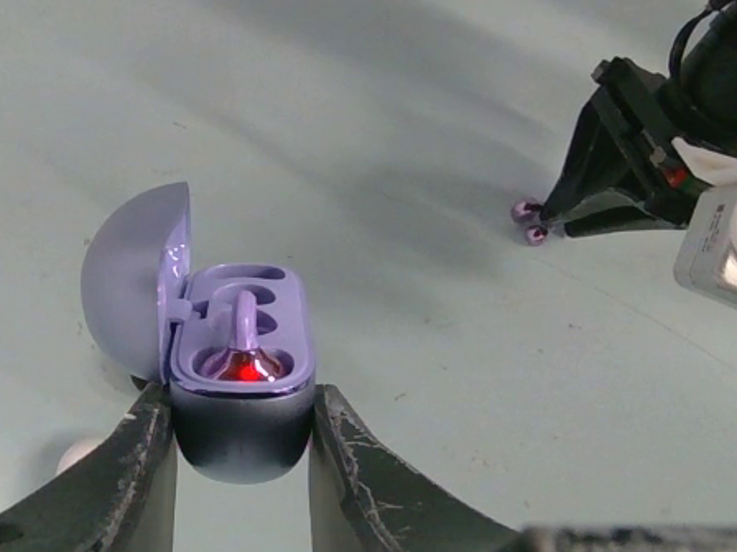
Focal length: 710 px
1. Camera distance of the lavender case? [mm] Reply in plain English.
I'd estimate 130 millimeters.
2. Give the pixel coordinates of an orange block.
I can't find the orange block in this picture.
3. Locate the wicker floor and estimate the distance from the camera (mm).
I can't tell, because I don't see any wicker floor.
